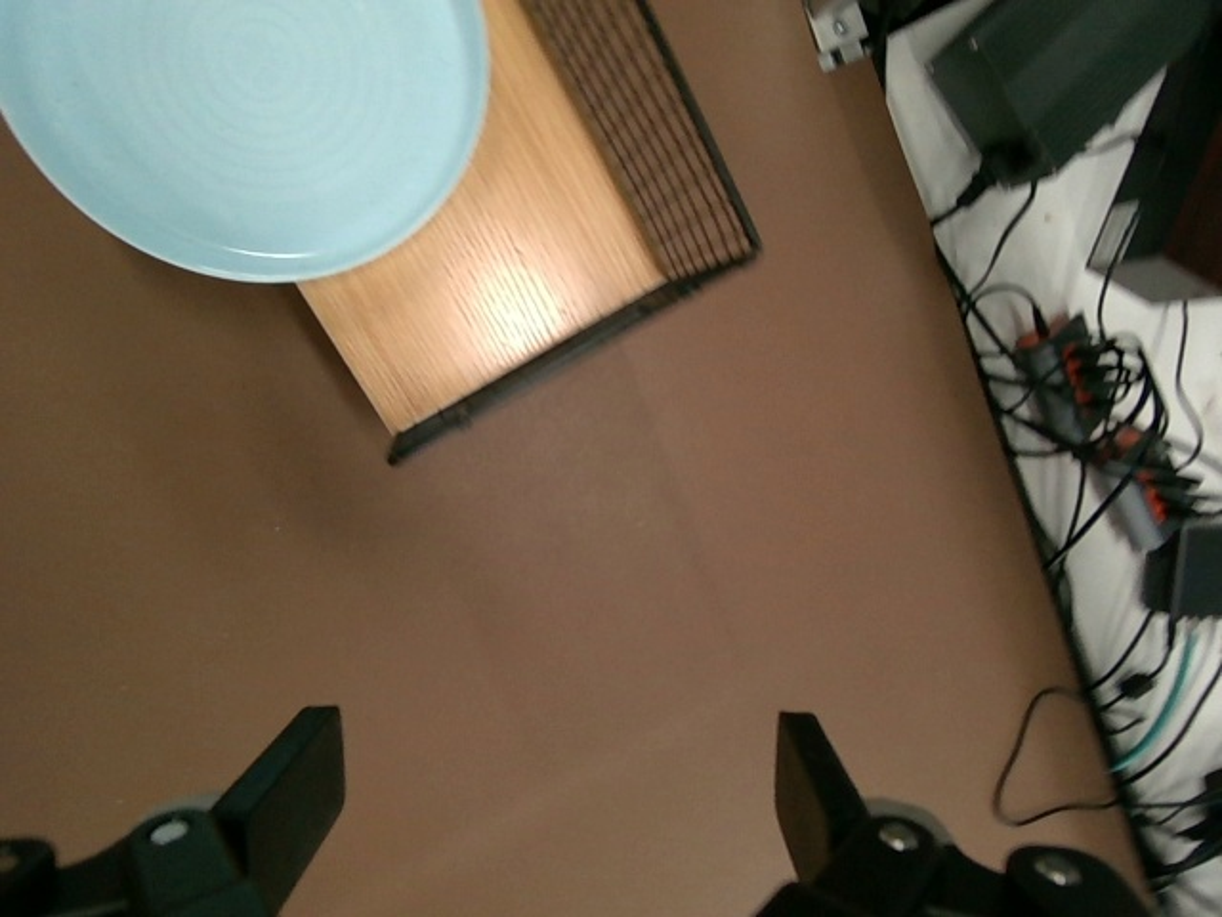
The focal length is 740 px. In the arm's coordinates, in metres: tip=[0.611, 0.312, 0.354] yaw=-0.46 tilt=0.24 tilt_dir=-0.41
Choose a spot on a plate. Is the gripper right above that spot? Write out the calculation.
Plate: at (273, 142)
Spot straight below the gripper: (471, 498)
Gap right in the picture ≈ -0.091 m
Gap up in the picture ≈ 0.188 m
Picture right, in the arm's axes = (cos(yaw), sin(yaw)) = (cos(-0.46), sin(-0.46)) = (0.896, -0.444)
Picture up, in the arm's axes = (-sin(yaw), cos(yaw)) = (0.444, 0.896)
Move = gap right · picture right + gap up · picture up = -0.091 · (0.896, -0.444) + 0.188 · (0.444, 0.896) = (0.002, 0.209) m
Target = tip + move = (0.611, 0.312) + (0.002, 0.209) = (0.613, 0.521) m
Length of the move = √(0.002² + 0.209²) = 0.209 m
Lined up (within 0.02 m)? 0.209 ≥ 0.02, so no
